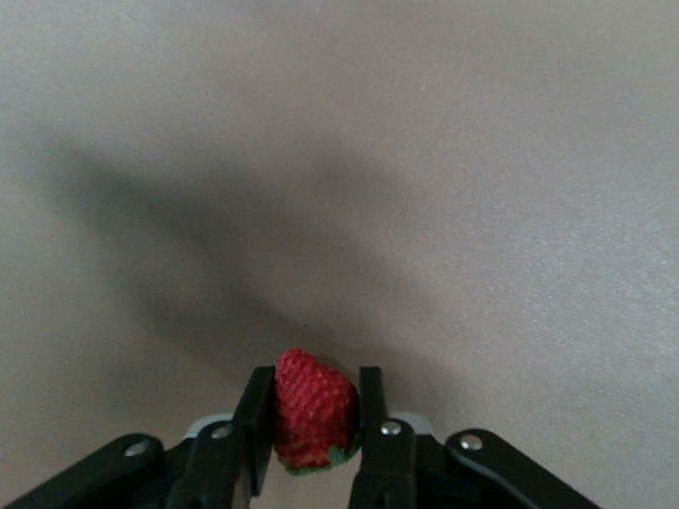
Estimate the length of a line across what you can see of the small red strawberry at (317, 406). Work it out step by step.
Actual size ≈ 3.3 cm
Opposite edges: (317, 358), (317, 471)
Size in the image = 471 − 358 = 113 px
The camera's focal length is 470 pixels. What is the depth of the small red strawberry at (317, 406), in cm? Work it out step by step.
Distance from the camera = focal length × actual size / size in the image = 470 × 3.3 / 113 = 13.7 cm
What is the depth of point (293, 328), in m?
0.170
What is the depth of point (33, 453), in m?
0.184
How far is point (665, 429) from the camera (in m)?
0.150
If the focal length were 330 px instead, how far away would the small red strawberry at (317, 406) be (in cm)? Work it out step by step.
Distance from the camera = focal length × actual size / size in the image = 330 × 3.3 / 113 = 9.6 cm
